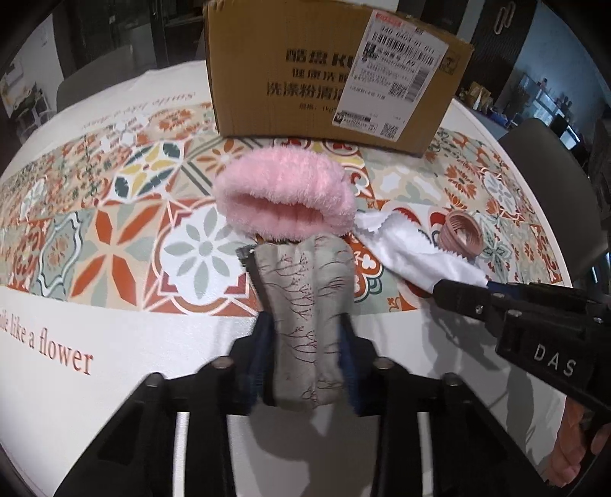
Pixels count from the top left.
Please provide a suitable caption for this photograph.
A robotic gripper reaches over a table holding assorted soft items and a carton.
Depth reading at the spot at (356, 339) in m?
0.095
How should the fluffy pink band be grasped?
Gently, by its soft edge.
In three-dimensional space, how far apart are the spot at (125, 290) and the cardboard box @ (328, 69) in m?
0.234
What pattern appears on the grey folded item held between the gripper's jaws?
It bears a pattern of thin, dark reddish branching lines.
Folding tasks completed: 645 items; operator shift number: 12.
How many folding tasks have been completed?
A total of 645 items have been completed.
